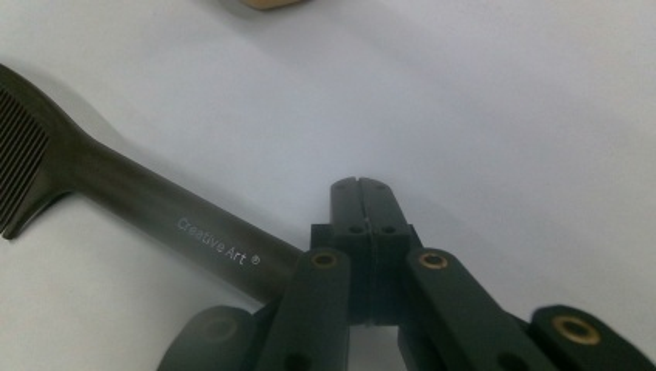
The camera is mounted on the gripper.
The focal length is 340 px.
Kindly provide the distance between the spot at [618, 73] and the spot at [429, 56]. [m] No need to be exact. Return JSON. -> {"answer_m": 0.08}
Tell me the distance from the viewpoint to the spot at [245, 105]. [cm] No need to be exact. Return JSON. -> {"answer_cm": 14}
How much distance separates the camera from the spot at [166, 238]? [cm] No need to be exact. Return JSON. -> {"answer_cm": 9}
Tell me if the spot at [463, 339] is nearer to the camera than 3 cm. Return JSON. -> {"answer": false}
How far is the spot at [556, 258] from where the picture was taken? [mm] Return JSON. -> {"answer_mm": 109}
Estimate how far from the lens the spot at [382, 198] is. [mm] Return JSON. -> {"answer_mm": 90}
